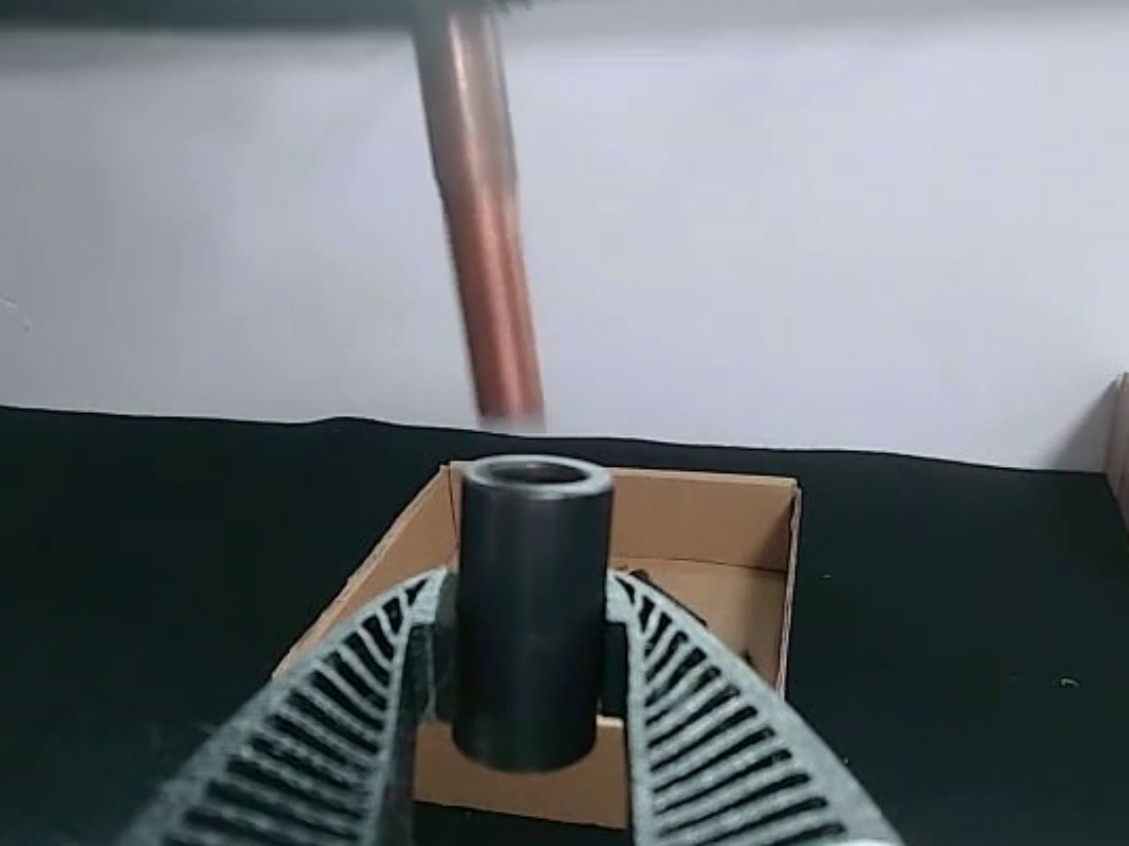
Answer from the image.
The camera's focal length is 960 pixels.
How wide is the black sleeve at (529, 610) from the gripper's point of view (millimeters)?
Somewhere near 21mm.
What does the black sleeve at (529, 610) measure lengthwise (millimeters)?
Best guess, 40mm.
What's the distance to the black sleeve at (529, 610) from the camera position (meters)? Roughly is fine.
The camera is 0.12m from the black sleeve at (529, 610).
